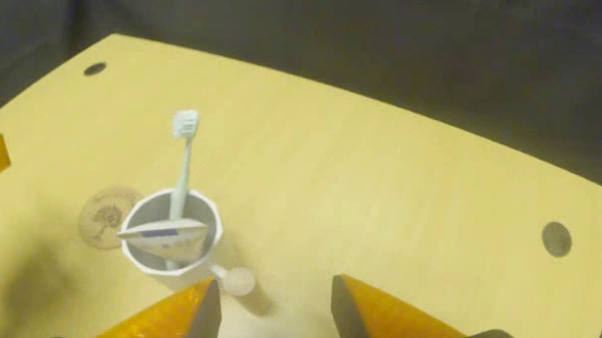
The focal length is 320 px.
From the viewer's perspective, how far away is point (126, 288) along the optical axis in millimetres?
266

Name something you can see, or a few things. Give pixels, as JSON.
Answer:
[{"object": "toothpaste", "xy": [161, 237]}, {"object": "toothbrush", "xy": [183, 162]}]

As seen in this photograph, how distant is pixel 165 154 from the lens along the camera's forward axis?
0.40 m

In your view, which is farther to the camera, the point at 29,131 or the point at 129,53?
the point at 129,53

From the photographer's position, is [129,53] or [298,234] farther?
[129,53]

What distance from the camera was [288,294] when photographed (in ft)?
0.92

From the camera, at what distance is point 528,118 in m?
0.40

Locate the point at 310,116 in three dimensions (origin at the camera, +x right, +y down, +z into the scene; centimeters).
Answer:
(1.5, -8.8, 45.8)

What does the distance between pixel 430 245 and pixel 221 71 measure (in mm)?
478

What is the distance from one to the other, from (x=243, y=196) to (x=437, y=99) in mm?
349

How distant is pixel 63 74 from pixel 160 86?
0.32m

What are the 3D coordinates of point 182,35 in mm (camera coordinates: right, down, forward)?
(-280, -361, 652)

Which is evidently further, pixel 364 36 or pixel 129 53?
pixel 129 53

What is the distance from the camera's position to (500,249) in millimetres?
304

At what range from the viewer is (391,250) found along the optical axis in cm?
31.3

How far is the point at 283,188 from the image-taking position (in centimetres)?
36.9

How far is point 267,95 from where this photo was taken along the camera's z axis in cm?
49.3

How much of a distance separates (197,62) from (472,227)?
1.888 ft
